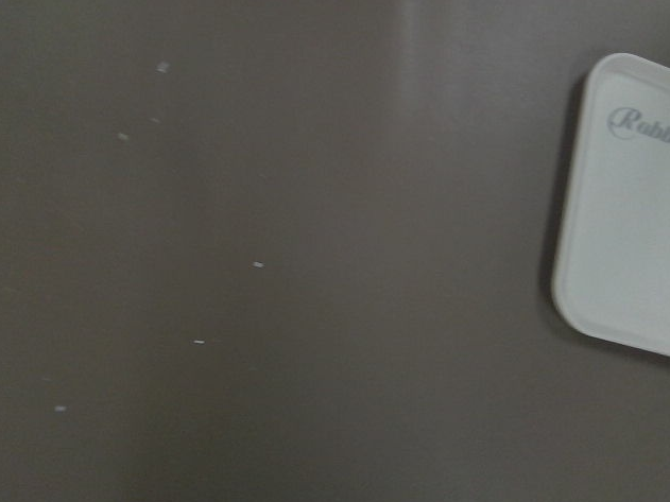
Q1. Depth to the spot at (126, 396), please.
1) 52.7 cm 2) 30.7 cm 3) 17.9 cm 4) 90.5 cm
A1. 2

Q2. The spot at (628, 63) further away than the spot at (24, 75)?
1) Yes 2) No
A2. 1

Q3. How far away from the viewer does the spot at (223, 474) sit?
1) 18.3 cm 2) 31.3 cm 3) 53.7 cm 4) 91.9 cm
A3. 2

Q4. Estimate how far from the lens the spot at (129, 133) is.
1) 22.5 cm 2) 32.2 cm 3) 15.8 cm 4) 46.0 cm
A4. 2

Q5. How far away from the viewer does the spot at (169, 259) sit?
1) 31.9 cm 2) 66.0 cm 3) 15.5 cm
A5. 1

